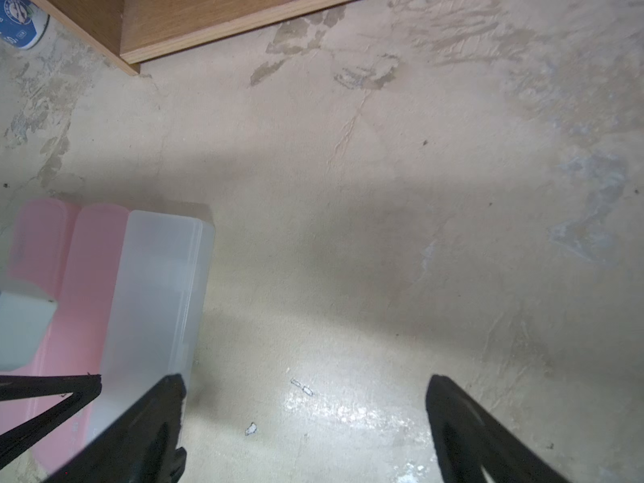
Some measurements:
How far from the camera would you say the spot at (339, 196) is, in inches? ~8.0in.
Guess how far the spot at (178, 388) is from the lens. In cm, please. ~9.0cm.
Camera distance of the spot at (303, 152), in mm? ~214mm.
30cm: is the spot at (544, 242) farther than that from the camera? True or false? False.
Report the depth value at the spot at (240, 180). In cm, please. ~22.5cm.
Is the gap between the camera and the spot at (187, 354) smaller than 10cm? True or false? False.
